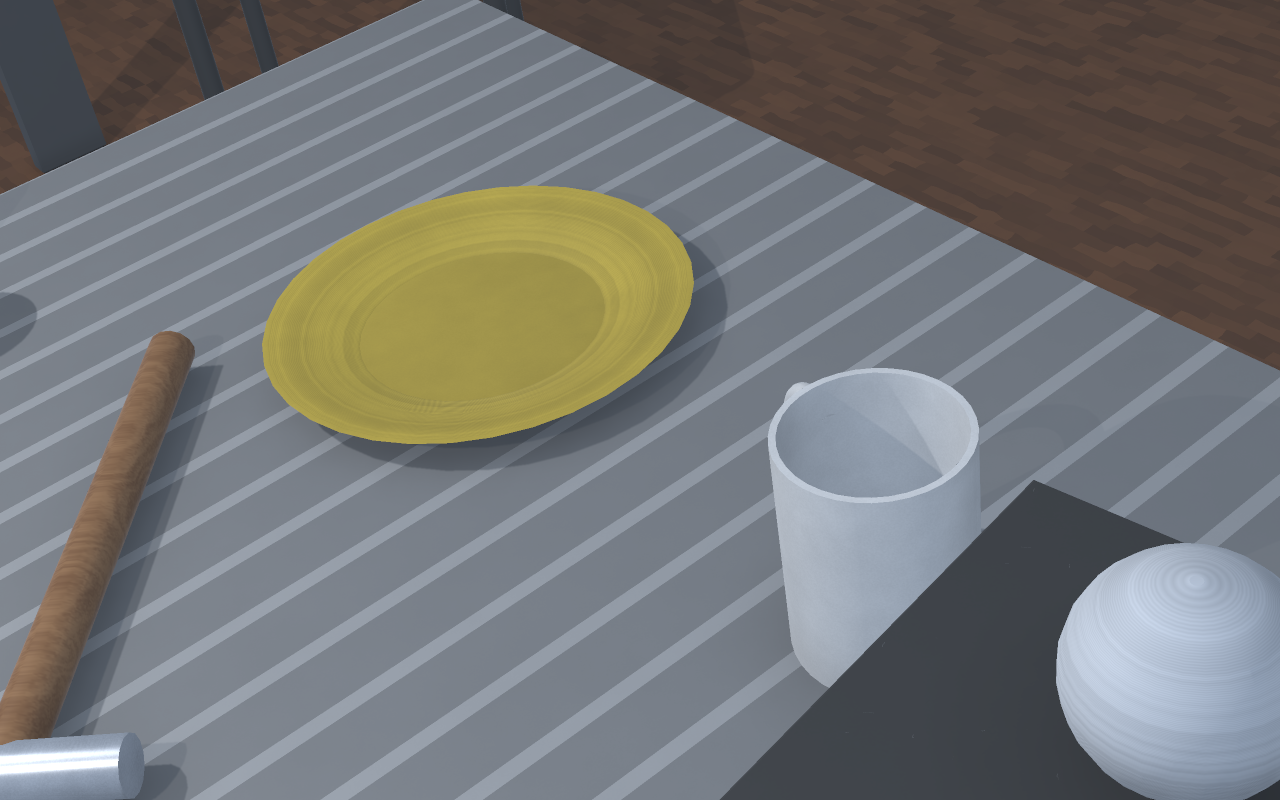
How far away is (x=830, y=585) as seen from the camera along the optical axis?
67.5 cm

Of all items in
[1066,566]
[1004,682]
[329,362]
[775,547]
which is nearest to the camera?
[1004,682]

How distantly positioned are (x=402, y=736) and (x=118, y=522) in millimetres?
200

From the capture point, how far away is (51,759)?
70.9cm

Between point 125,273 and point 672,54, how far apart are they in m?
1.784

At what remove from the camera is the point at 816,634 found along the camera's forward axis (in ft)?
2.297

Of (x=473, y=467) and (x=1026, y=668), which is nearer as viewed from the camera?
(x=1026, y=668)

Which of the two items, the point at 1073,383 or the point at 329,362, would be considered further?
the point at 329,362

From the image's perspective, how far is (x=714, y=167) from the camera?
1.047 metres

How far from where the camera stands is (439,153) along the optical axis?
43.53 inches

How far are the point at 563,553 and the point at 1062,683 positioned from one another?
438mm

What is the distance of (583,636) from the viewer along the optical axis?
758 millimetres

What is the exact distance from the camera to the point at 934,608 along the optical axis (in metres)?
0.448

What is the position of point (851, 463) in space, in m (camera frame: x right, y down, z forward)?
(0.088, 0.026, 0.728)

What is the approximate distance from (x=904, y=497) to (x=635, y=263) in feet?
1.151

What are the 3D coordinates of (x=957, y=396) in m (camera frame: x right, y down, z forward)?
(0.123, -0.001, 0.681)

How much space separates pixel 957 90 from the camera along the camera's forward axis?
252.3 cm
